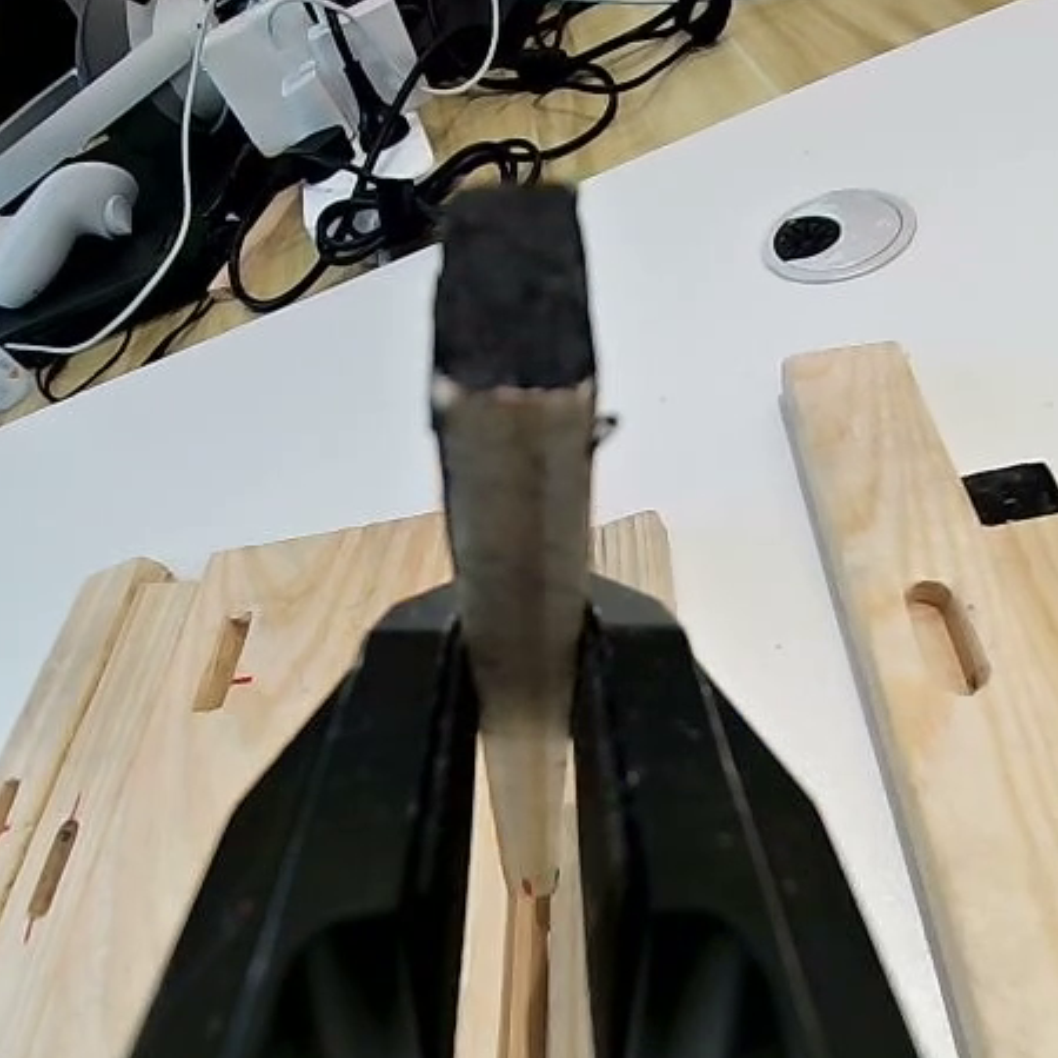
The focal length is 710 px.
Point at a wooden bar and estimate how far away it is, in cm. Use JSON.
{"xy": [511, 414], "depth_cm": 5.4}
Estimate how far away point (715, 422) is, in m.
0.263
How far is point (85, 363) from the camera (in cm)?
49.8
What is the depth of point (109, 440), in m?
0.412
